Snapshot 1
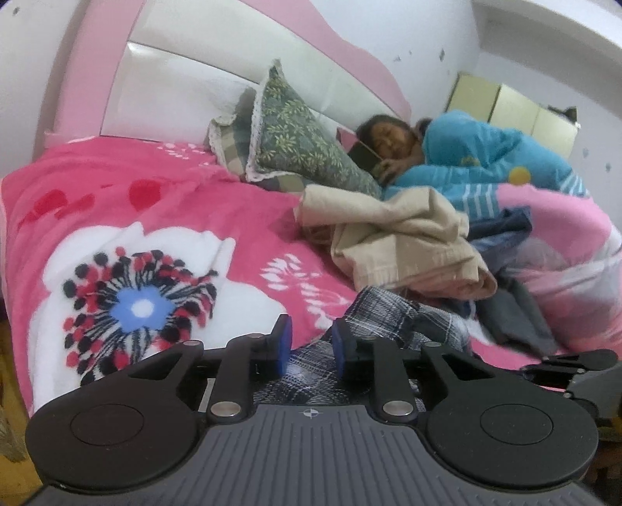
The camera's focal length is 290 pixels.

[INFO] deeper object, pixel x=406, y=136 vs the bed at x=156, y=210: pixel x=406, y=136
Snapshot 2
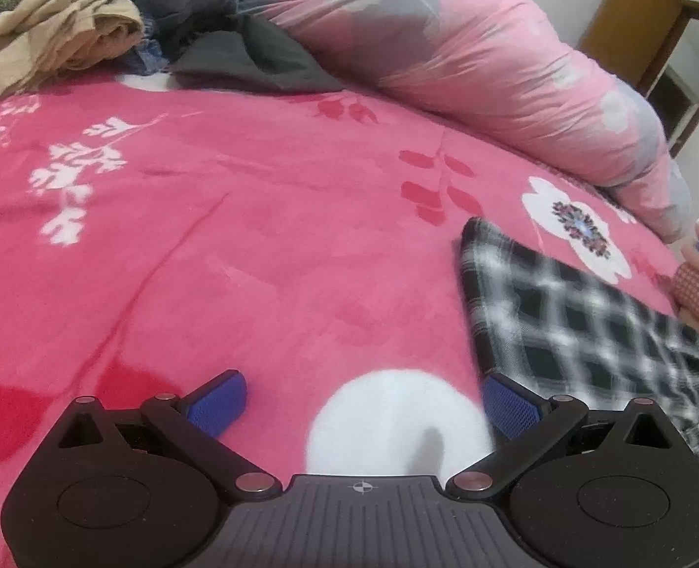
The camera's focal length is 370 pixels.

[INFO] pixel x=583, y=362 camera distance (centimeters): 23.3
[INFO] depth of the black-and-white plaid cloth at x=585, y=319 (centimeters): 27.2
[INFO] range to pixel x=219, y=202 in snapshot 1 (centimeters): 36.7
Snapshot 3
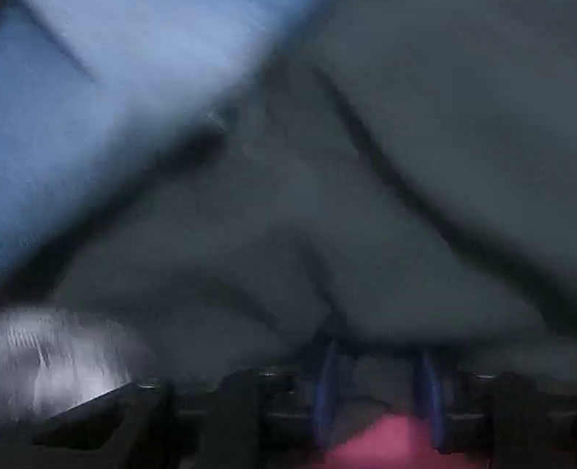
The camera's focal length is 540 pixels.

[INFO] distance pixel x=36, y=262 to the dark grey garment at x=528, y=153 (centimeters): 14.1
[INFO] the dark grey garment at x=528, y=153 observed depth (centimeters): 13.4
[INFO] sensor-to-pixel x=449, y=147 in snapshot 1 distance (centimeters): 64.7
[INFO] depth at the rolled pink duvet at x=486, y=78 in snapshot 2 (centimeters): 47.6
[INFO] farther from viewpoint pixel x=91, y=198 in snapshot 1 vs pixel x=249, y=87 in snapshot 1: pixel x=249, y=87 in snapshot 1
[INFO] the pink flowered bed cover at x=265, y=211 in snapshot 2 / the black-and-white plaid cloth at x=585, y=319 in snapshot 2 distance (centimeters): 27.3
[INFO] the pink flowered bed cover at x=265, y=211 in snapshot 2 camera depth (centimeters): 24.0
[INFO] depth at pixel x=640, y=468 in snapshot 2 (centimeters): 5.1
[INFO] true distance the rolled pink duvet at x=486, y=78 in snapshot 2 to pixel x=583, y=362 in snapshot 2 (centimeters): 44.8
